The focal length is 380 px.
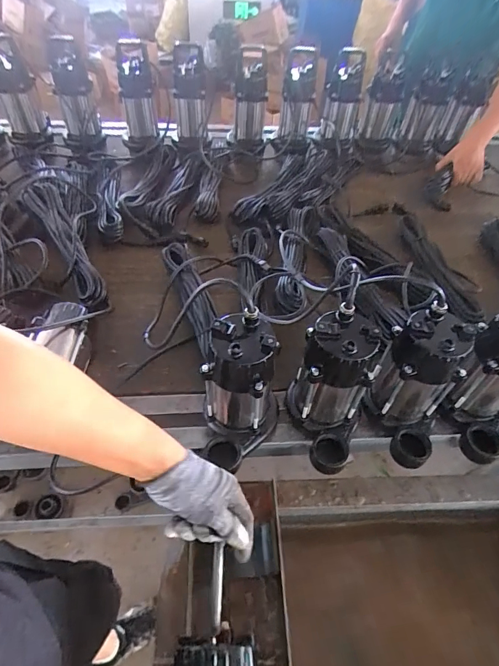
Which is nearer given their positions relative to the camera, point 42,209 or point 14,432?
point 14,432

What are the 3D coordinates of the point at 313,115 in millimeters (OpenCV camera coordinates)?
(179, -606, 1063)

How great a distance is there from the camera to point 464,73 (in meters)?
1.007

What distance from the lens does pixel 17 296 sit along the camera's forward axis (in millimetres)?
735

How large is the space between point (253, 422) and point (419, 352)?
0.253m

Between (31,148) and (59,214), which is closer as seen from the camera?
(59,214)

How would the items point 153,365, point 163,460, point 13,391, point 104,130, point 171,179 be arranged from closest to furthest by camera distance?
point 13,391, point 163,460, point 153,365, point 171,179, point 104,130

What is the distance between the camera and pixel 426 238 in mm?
873

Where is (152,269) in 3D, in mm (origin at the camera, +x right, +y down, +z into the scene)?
(-212, -138, 831)

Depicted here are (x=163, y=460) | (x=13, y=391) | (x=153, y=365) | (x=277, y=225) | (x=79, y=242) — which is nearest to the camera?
(x=13, y=391)

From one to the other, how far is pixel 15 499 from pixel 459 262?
4.809ft

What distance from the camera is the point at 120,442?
401 millimetres

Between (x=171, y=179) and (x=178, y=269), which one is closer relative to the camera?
(x=178, y=269)

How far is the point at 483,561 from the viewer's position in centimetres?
64.8

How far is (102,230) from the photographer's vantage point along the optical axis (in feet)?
2.893

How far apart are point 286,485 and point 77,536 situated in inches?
38.61

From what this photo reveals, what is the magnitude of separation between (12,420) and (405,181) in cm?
106.6

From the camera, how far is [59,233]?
76.4cm

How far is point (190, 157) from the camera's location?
1044 mm

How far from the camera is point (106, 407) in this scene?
40.4 centimetres

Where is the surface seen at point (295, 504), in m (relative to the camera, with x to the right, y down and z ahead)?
(0.066, 0.249, 0.556)

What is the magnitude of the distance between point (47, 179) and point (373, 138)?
901mm

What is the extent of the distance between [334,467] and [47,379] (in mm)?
394
